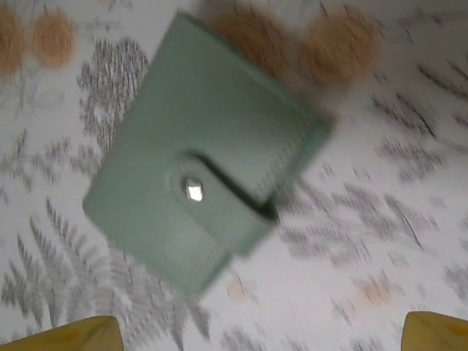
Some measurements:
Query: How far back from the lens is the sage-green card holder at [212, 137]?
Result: 0.156 m
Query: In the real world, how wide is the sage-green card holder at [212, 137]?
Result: 0.075 m
